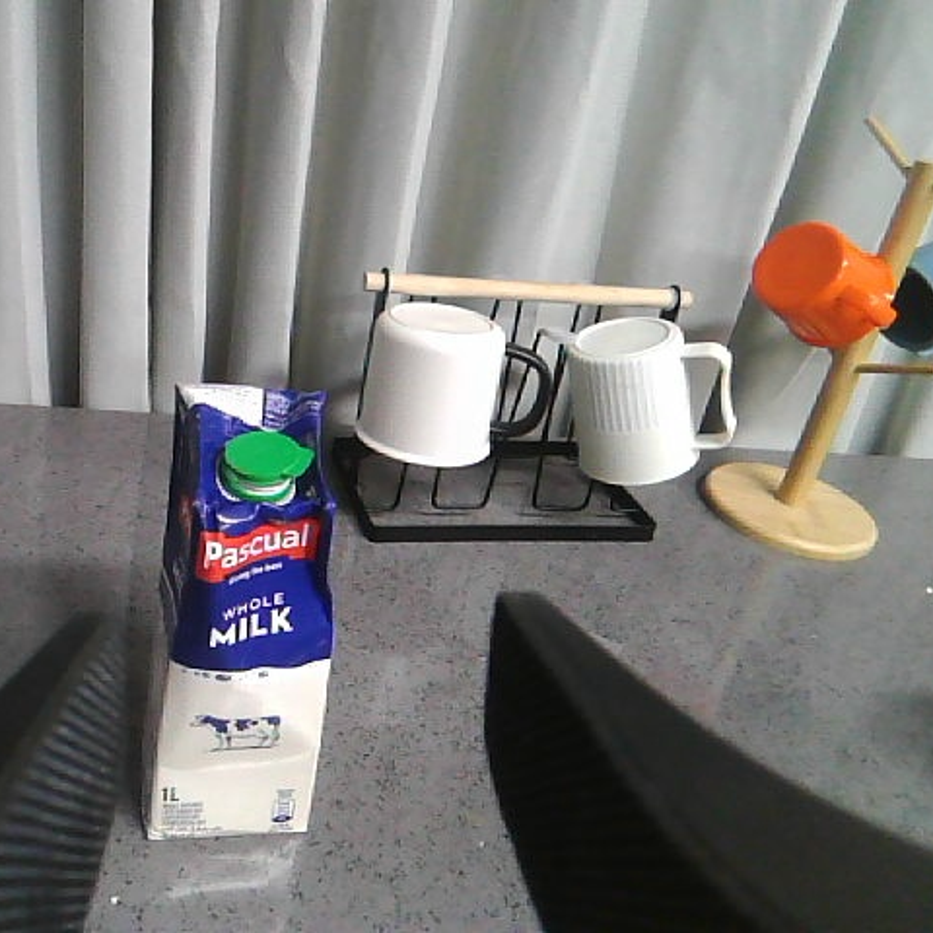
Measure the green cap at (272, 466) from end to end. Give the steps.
True span ≈ 3.2 cm
Endpoints: (224, 466), (308, 466)
Span in the image = 308 − 224 = 84 px
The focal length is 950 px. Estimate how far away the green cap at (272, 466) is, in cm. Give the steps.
Distance = focal length × true span ÷ span in the image = 950 × 3.2 ÷ 84 = 36.2 cm
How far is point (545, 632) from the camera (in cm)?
10.2
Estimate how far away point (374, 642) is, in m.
0.581
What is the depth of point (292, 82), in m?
0.698
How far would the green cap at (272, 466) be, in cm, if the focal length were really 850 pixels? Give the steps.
Distance = focal length × true span ÷ span in the image = 850 × 3.2 ÷ 84 = 32.4 cm
